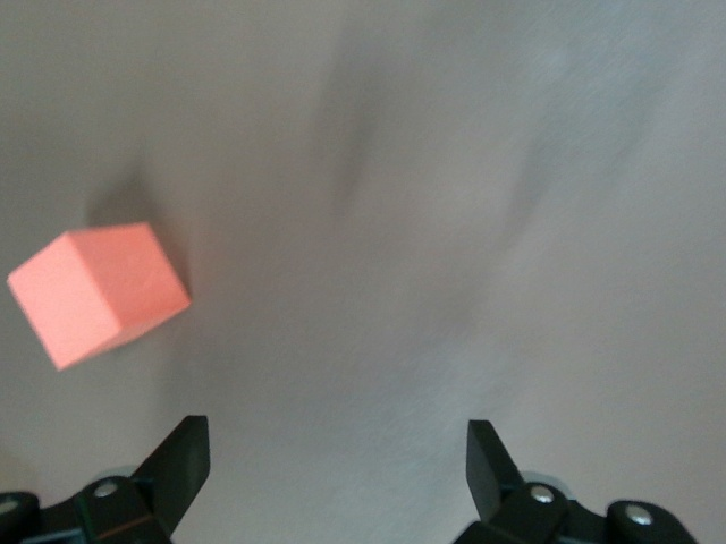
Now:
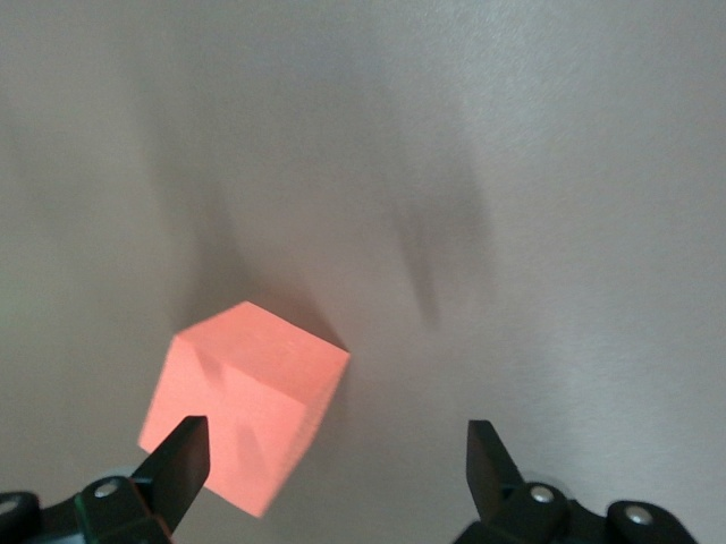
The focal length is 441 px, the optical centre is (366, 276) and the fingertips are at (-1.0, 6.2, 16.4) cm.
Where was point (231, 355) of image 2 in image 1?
[98, 266]
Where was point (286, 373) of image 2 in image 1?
[128, 298]
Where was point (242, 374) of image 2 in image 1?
[94, 285]
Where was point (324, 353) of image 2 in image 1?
[171, 293]
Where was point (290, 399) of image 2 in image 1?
[115, 319]
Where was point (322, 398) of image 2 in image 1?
[139, 330]
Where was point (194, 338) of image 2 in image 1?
[78, 241]
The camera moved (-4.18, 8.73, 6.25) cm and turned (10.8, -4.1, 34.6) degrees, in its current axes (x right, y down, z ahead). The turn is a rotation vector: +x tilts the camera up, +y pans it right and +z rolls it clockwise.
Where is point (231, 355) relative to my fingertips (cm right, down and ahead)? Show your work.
In image 1: (98, 266)
Lens distortion: small
Corrected for the turn = (98, 266) rotated by (-10.8, 4.1, -34.6) degrees = (193, 491)
Disparity in y = 491 - 355 = 136 px
Pixels from centre = 491 - 276 = 215 px
Depth = (focal length · move down - pixels from centre · move ahead) / disparity = (441 · 8.73 - 215 · 6.25) / 136 = (3849.93 - 1343.75) / 136 = 2506.18 / 136 = 18.4 cm
Right of the camera = (x - centre x) · depth / focal length = (231 - 366) · 18.4 / 441 = -5.6 cm
Down from the camera = (y - centre y) · depth / focal length = (355 - 276) · 18.4 / 441 = 3.3 cm
From the fingertips = (right, down, depth) - fingertips = (-5.6, 3.3, 18.4) - (-1.0, 6.2, 16.4) = (-4.6, -2.9, 2.0) cm
Would closing now pinch that exact spot? no
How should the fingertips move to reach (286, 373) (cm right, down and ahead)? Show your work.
In image 1: (128, 298)
Lens distortion: small
Corrected for the turn = (128, 298) rotated by (-10.8, 4.1, -34.6) degrees = (233, 503)
Disparity in y = 503 - 373 = 130 px
Pixels from centre = 503 - 276 = 227 px
Depth = (focal length · move down - pixels from centre · move ahead) / disparity = (441 · 8.73 - 227 · 6.25) / 130 = (3849.93 - 1418.75) / 130 = 2431.18 / 130 = 18.7 cm
Right of the camera = (x - centre x) · depth / focal length = (286 - 366) · 18.7 / 441 = -3.4 cm
Down from the camera = (y - centre y) · depth / focal length = (373 - 276) · 18.7 / 441 = 4.1 cm
From the fingertips = (right, down, depth) - fingertips = (-3.4, 4.1, 18.7) - (-1.0, 6.2, 16.4) = (-2.4, -2.1, 2.3) cm
Would closing now pinch that exact spot? no
